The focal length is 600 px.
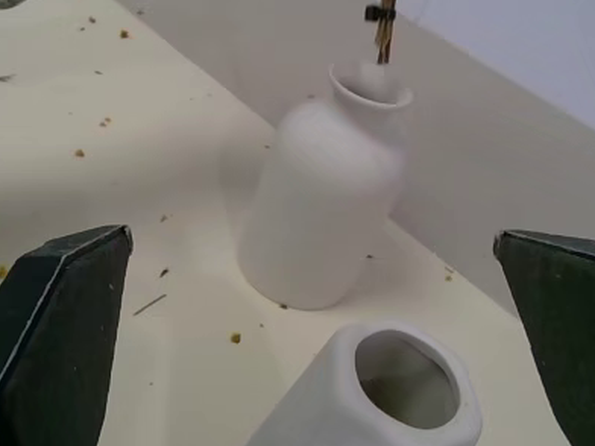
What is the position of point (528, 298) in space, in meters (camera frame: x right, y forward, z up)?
(0.036, 0.097, -0.012)

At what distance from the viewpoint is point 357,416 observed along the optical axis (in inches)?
6.25

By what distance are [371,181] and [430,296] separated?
13.8cm

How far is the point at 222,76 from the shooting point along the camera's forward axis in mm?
557

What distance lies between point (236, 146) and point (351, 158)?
18.9 centimetres

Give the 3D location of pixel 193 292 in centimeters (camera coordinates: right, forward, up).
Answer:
(-6.2, 35.5, -4.0)

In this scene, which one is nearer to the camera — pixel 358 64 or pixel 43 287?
pixel 43 287

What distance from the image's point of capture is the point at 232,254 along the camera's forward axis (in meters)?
0.39

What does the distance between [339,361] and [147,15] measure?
532mm

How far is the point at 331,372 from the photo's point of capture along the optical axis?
166 millimetres

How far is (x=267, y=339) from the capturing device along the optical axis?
13.69 inches

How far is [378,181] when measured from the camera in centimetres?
31.9

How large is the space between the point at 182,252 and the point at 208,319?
5.3 cm

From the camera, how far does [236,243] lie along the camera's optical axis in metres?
0.40

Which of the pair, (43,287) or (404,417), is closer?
(43,287)

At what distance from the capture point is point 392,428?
157 millimetres

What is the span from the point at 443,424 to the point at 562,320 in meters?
0.08

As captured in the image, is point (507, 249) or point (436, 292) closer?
point (507, 249)

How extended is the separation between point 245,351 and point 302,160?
0.365 feet

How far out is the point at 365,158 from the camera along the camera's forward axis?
31.0 centimetres

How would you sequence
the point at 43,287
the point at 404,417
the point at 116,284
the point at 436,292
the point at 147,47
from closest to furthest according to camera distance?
the point at 43,287 → the point at 116,284 → the point at 404,417 → the point at 436,292 → the point at 147,47

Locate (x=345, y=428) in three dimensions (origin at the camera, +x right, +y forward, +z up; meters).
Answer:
(0.012, 0.162, -0.054)

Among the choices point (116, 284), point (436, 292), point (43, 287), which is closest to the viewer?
point (43, 287)
